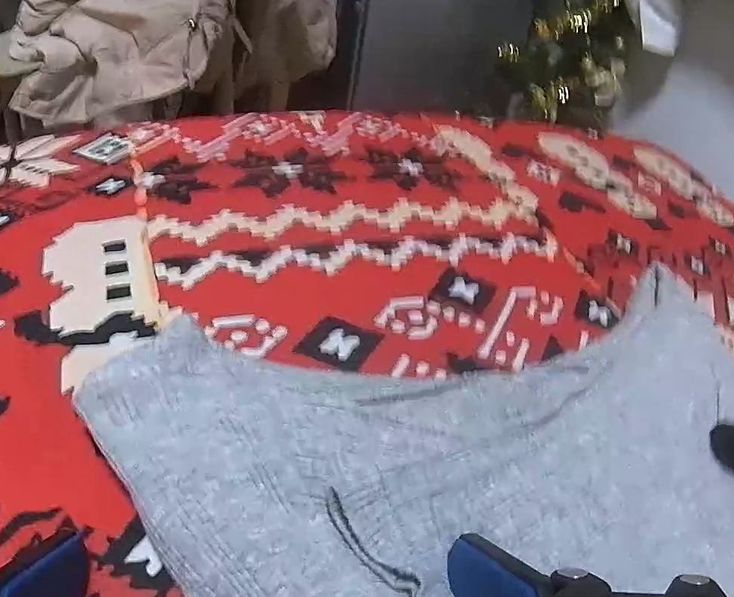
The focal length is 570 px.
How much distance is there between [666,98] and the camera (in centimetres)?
119.9

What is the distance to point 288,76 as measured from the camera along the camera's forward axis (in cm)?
103.2

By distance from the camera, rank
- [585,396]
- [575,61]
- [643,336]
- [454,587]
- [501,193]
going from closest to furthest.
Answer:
[454,587] → [585,396] → [643,336] → [501,193] → [575,61]

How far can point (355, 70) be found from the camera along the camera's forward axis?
1.424 m

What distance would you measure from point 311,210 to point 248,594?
21.3 cm

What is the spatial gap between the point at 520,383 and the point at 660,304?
110mm

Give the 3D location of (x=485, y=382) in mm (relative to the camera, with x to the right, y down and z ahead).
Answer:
(42, 29, 196)

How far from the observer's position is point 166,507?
13.3 cm

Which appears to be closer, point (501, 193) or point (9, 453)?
point (9, 453)

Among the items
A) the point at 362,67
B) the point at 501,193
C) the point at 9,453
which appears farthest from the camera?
the point at 362,67

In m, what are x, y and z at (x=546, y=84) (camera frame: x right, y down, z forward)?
(0.468, -0.557, 1.323)

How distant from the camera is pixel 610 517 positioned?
0.158m

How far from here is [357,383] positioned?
0.613 feet

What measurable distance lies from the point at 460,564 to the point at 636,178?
43.2 cm

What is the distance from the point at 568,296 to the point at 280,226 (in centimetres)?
15.1

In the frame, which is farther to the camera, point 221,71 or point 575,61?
point 575,61

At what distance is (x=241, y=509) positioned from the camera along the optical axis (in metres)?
0.135

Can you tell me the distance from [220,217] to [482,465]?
185mm

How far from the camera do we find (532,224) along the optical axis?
334mm

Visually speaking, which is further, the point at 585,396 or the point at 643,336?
the point at 643,336

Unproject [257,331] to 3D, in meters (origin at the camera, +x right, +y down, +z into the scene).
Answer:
(-0.043, 0.013, 0.219)

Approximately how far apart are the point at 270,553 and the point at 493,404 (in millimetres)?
92

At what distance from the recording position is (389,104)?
5.008 feet
